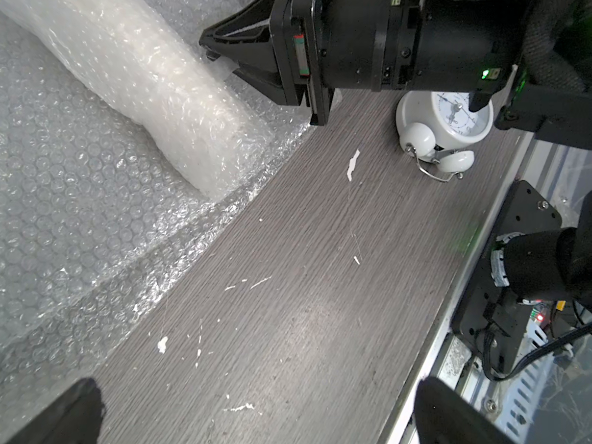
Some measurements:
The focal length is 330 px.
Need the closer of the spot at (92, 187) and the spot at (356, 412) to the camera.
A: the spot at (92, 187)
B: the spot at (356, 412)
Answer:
A
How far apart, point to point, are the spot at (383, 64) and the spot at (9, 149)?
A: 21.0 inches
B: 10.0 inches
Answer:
B
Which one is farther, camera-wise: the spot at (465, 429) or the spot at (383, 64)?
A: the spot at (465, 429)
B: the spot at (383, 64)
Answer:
B
